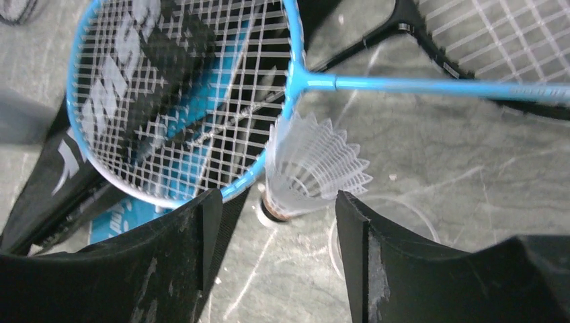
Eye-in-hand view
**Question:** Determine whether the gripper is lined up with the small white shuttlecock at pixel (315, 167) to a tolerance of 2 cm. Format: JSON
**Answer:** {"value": false}

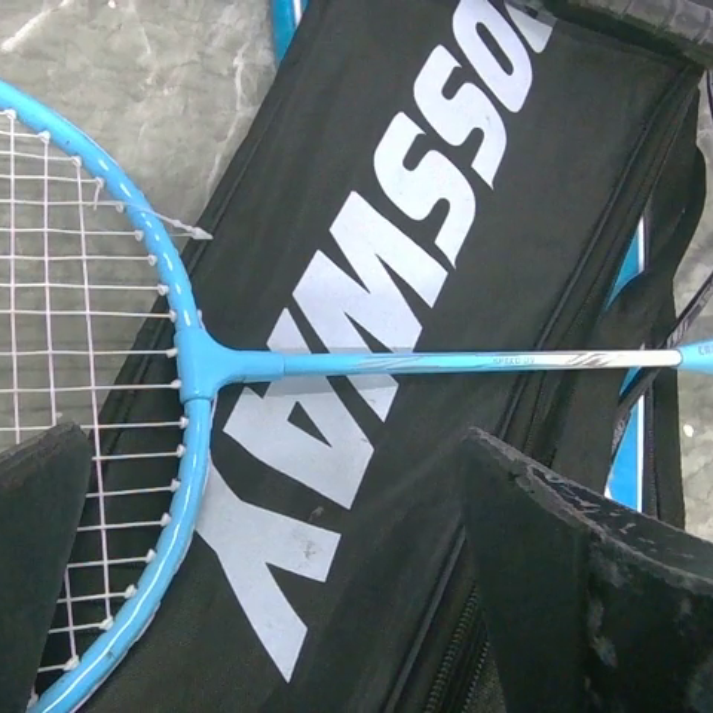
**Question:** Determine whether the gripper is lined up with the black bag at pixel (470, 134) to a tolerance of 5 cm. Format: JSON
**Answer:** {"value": false}

